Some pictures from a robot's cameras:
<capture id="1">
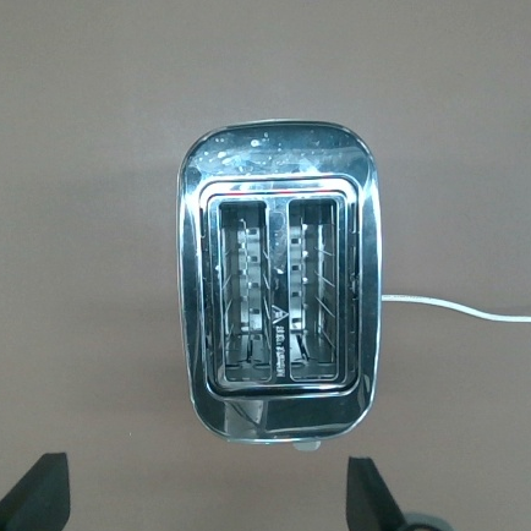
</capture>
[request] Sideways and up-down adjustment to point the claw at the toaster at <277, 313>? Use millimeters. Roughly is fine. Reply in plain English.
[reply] Lining up the fingers on the toaster at <277, 313> means moving them 38mm right and 22mm up.
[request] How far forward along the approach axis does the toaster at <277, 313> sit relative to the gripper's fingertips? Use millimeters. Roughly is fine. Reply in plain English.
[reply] In the gripper's forward direction, the gap from the tips to the toaster at <277, 313> measures 204mm.
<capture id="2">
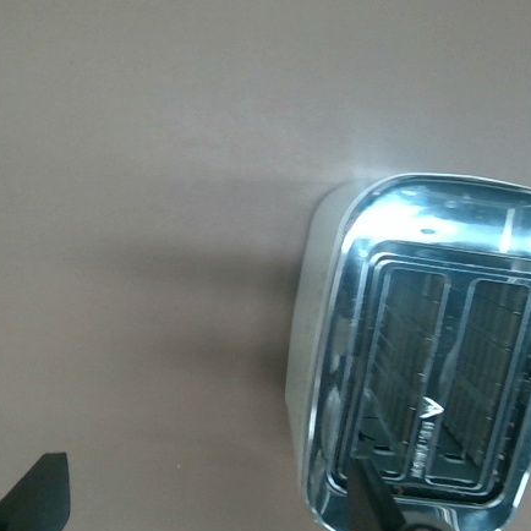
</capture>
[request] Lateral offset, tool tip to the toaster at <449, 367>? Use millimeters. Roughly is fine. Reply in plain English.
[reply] To line the gripper up with the toaster at <449, 367>, it needs to move 141mm right.
